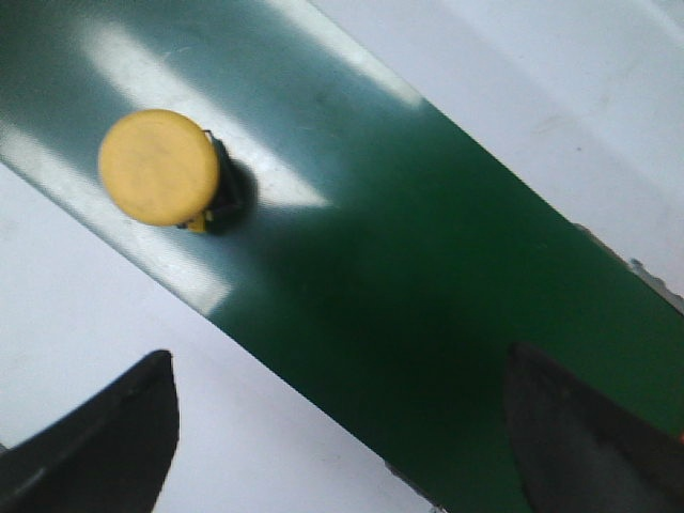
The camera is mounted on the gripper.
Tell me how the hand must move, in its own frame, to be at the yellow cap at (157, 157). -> 6.2 centimetres to the left, 3.7 centimetres up, 7.1 centimetres forward.
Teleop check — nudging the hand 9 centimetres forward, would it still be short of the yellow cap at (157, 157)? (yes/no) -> No.
